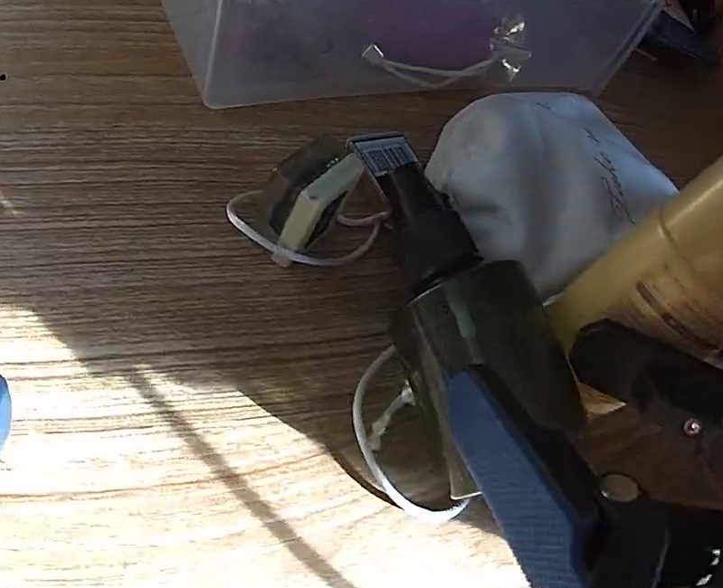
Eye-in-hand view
depth from camera for the surface at [180, 41]
Roughly is fine. Answer in a sentence.

In camera coordinates, the surface at [180, 41] has a depth of 179 mm.

distance from camera to the surface at [262, 371]? Roughly is fine. Answer in a sentence.

In camera coordinates, the surface at [262, 371] has a depth of 134 mm.

I need the actual distance from the surface at [5, 296] to the surface at [262, 371], not the on-screen one. Roughly is fine. Answer in a sentence.

The direct distance between the surface at [5, 296] and the surface at [262, 371] works out to 67 mm.

Now determine: the surface at [20, 93] or the surface at [556, 66], which is farther from the camera? Answer in a sentence.

Of the surface at [20, 93] and the surface at [556, 66], the more distant from the viewpoint is the surface at [556, 66].

How much distance separates the camera from the surface at [5, 296]? Roughly is fine. Answer in a sentence.

The surface at [5, 296] lies at roughly 115 mm from the camera.

